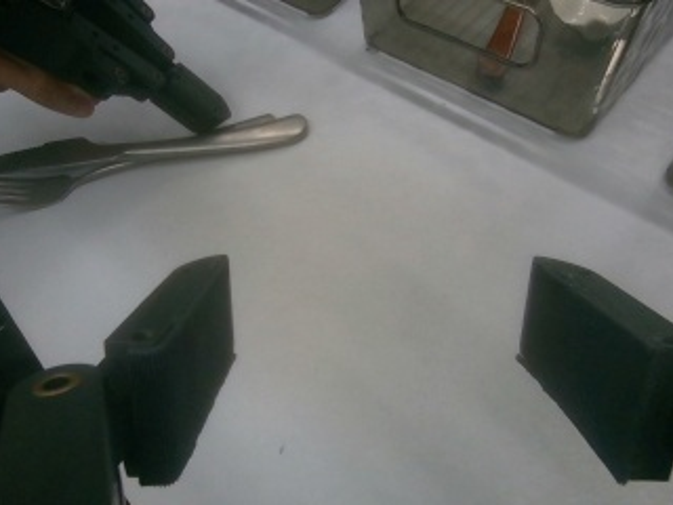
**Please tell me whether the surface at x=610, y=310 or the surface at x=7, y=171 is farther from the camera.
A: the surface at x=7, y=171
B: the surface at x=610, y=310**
A

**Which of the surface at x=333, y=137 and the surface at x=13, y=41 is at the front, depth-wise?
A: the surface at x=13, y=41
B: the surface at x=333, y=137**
A

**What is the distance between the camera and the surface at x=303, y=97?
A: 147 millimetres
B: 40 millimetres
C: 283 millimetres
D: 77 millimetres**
C

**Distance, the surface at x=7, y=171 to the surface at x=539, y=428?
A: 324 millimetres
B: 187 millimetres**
A

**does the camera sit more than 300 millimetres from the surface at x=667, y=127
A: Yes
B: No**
B

